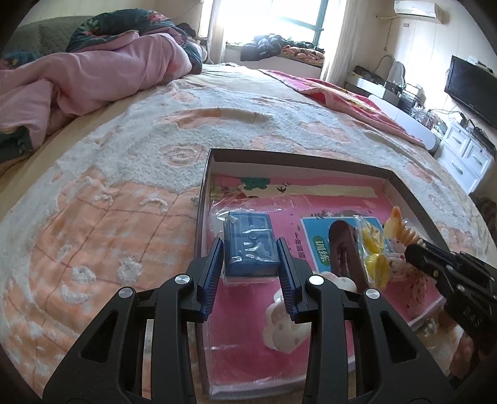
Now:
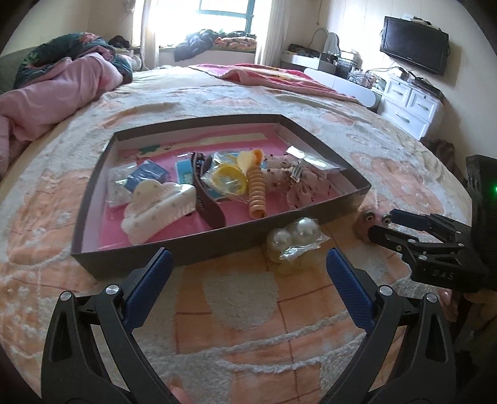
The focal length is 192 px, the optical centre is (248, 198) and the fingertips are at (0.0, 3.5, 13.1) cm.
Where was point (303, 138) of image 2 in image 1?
[411, 205]
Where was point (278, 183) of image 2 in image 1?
[410, 274]
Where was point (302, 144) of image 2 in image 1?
[410, 213]
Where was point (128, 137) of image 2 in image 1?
[229, 159]
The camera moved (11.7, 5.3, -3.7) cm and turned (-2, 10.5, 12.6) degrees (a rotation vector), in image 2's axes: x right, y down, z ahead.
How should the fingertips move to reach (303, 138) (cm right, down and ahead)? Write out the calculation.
Match in image 1: (411, 205)
Lens distortion: too large to triangulate
Estimated depth: about 29.8 cm
Right of the camera: about 9.1 cm
Down from the camera: about -10.0 cm
Offset = (right, down, depth) - fingertips = (9.1, -10.0, 29.8) - (0.0, 3.5, 13.1) = (9.1, -13.5, 16.7) cm
Is that point where the fingertips would close? no
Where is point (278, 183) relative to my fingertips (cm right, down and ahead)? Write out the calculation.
Match in image 1: (410, 274)
Lens distortion: too large to triangulate
Estimated depth: about 20.0 cm
Right of the camera = (x - centre x) * depth / focal length = (278 - 248) * 20.0 / 192 = 3.1 cm
Down from the camera = (y - centre y) * depth / focal length = (183 - 198) * 20.0 / 192 = -1.6 cm
Offset = (right, down, depth) - fingertips = (3.1, -1.6, 20.0) - (0.0, 3.5, 13.1) = (3.1, -5.1, 6.9) cm
Is that point where the fingertips would close? no
